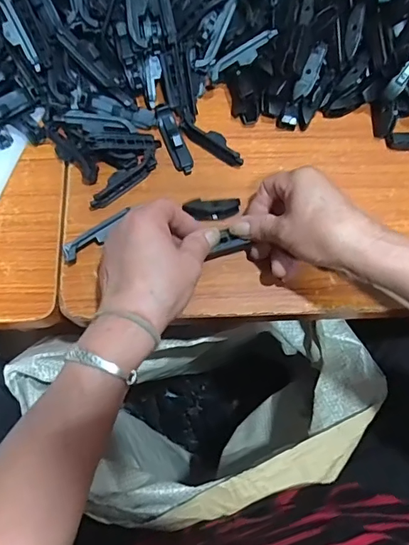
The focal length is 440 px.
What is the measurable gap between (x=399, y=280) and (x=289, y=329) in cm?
25.8

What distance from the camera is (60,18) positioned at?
1.324ft

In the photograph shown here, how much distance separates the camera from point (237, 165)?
0.427 metres

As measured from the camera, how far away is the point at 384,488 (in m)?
0.429

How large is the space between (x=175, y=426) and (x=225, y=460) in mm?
282

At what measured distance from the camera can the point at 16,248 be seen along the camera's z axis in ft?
1.312

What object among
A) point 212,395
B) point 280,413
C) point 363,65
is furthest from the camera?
point 212,395

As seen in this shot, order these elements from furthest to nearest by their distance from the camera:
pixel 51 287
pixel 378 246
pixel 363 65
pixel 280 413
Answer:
pixel 280 413 > pixel 363 65 > pixel 51 287 > pixel 378 246

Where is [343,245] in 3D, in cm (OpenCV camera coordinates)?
(9.9, -1.9, 31.4)

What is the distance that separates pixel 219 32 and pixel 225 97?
2.38 inches

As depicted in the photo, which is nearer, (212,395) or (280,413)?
(280,413)

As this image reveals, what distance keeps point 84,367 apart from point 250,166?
25.7cm

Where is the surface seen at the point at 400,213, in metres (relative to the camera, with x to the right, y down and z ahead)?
(0.187, -0.056, 0.422)

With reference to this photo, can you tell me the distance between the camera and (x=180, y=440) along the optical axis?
823mm

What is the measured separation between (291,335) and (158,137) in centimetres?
28.3

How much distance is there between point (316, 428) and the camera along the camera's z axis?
0.447 m

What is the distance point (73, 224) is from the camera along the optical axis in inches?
16.08

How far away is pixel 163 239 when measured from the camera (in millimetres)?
325

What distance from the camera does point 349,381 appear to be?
1.519ft

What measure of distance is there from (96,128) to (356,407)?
0.380 metres

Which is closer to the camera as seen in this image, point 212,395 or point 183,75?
point 183,75

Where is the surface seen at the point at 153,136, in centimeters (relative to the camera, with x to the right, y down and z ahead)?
(-5.0, -13.3, 43.3)

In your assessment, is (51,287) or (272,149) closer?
(51,287)
